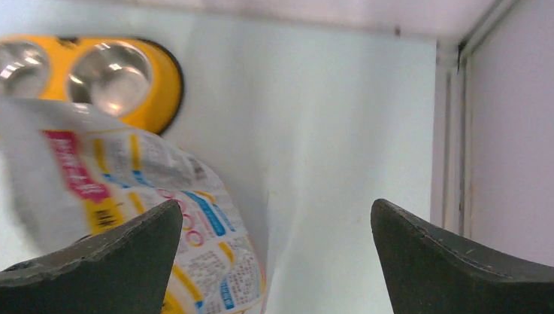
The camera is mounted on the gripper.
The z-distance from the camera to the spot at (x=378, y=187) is 50 centimetres.
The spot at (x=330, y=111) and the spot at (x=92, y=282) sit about 49 centimetres from each other.
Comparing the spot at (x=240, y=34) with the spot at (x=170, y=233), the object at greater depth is the spot at (x=240, y=34).
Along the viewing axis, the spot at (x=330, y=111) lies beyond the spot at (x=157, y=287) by 42 centimetres.
